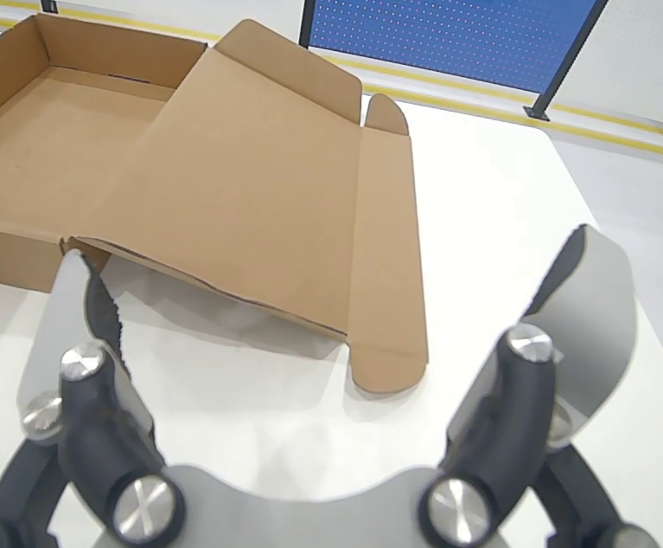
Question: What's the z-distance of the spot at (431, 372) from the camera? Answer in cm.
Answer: 32.6 centimeters

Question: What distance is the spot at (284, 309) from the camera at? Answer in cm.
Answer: 27.9 centimeters

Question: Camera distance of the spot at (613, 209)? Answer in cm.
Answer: 192.4 centimeters

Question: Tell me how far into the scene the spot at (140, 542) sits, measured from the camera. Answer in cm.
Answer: 5.6 centimeters

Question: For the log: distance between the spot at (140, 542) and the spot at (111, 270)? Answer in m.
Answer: 0.308 meters

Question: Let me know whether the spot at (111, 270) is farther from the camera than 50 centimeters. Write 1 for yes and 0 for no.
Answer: 0

